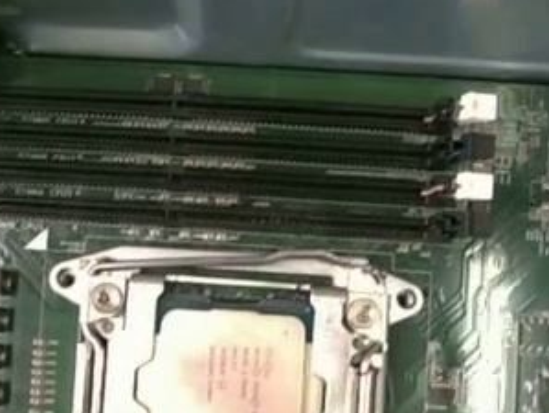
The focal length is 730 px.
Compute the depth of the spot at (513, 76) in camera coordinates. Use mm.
215
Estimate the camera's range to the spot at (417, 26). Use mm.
188
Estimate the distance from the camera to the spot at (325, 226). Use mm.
201
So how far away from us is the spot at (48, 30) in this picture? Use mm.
202
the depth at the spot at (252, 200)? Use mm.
204
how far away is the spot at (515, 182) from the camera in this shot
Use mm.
212
